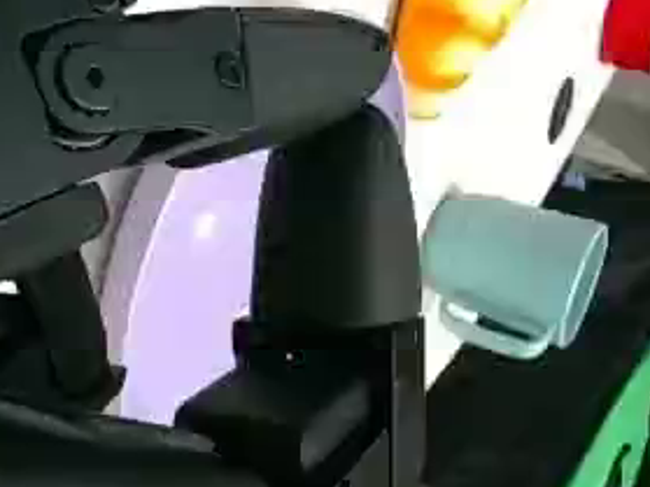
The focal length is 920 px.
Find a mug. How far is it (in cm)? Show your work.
Position in the image: (509, 278)
Endpoints: (489, 351), (524, 206)
Size in pixels = √((524 - 489)² + (351 - 206)²) = 149 px
True size ≈ 8.9 cm
Distance from the camera = focal length × true size / size in pixels = 920 × 8.9 / 149 = 55.0 cm
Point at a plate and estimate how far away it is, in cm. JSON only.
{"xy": [196, 252], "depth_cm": 33.8}
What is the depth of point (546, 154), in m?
0.770
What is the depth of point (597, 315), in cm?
107.9
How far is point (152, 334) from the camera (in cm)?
32.2
